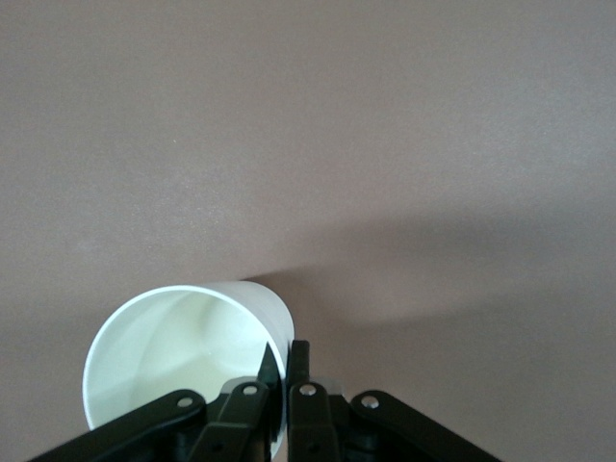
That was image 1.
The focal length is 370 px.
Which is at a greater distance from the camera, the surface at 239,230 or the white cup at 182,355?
the surface at 239,230
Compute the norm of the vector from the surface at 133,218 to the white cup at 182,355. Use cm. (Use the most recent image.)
8.4 cm
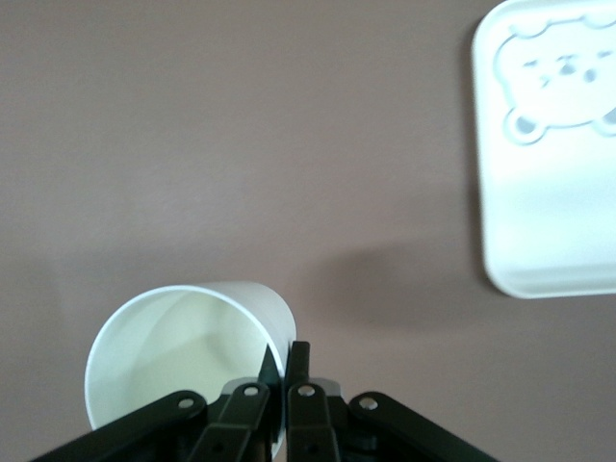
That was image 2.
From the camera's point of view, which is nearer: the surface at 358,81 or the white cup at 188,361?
the white cup at 188,361
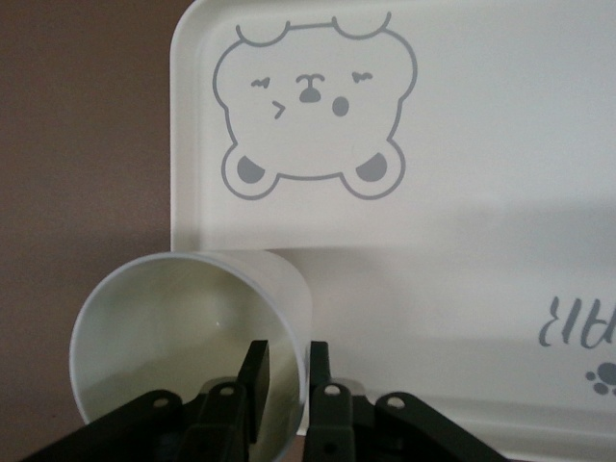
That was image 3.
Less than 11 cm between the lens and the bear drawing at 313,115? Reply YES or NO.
NO
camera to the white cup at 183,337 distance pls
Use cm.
18.1 cm
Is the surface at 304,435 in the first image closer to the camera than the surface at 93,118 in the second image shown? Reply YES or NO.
YES
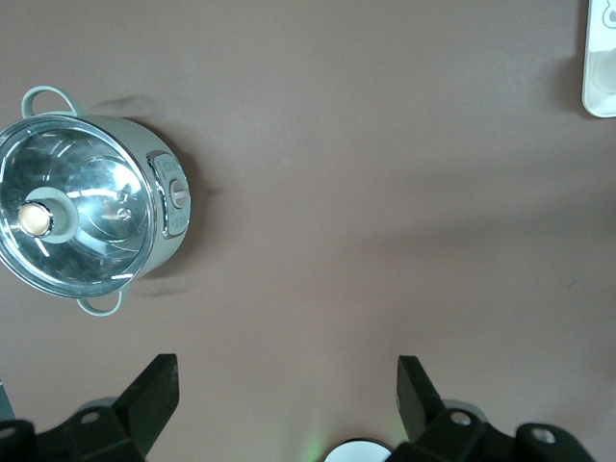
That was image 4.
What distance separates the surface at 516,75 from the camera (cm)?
53.0 cm
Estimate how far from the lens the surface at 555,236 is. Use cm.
57.9 cm
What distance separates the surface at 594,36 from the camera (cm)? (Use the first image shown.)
20.8 cm
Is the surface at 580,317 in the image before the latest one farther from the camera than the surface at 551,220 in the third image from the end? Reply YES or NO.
NO
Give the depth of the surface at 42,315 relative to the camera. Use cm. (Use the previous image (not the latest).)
22.5 cm
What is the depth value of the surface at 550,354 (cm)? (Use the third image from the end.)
29.7 cm
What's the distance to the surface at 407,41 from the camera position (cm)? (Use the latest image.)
53.0 cm
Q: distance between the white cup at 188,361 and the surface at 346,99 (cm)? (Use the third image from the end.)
22.3 cm
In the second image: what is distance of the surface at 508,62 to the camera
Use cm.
27.9 cm
